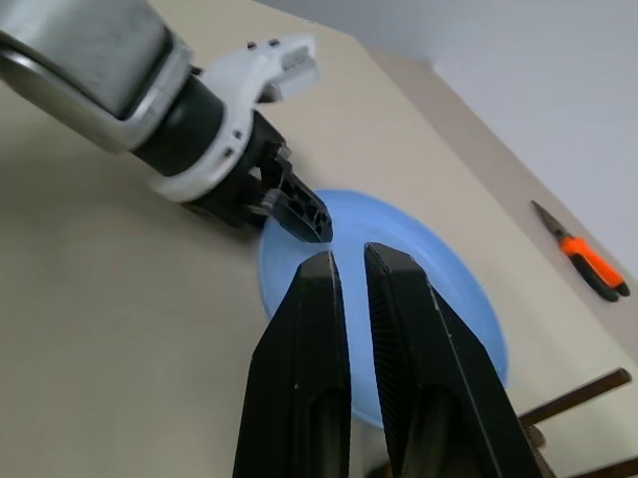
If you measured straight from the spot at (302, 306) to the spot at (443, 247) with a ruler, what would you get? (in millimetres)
306
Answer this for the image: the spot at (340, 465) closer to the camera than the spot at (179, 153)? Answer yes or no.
yes
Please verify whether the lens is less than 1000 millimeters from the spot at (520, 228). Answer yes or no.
yes
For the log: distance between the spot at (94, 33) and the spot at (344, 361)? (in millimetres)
149
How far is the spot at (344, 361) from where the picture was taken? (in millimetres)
63
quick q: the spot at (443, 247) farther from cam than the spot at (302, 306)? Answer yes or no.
yes
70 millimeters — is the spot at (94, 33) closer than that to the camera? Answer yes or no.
no
